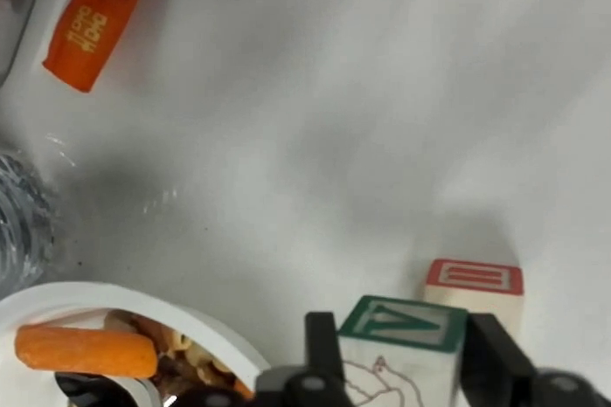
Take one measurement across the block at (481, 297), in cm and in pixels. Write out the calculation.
Real size ≈ 2.9 cm
Endpoints: (424, 289), (523, 303)
Size in the image = √((523 − 424)² + (303 − 289)²) = 100 px
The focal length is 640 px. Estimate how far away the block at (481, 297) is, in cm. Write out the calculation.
Depth = focal length × real size / size in the image = 640 × 2.9 / 100 = 18.6 cm
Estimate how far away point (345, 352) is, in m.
0.16
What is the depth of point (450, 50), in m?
0.20
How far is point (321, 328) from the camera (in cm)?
15.4
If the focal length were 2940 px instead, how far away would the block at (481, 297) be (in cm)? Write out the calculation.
Depth = focal length × real size / size in the image = 2940 × 2.9 / 100 = 85.3 cm
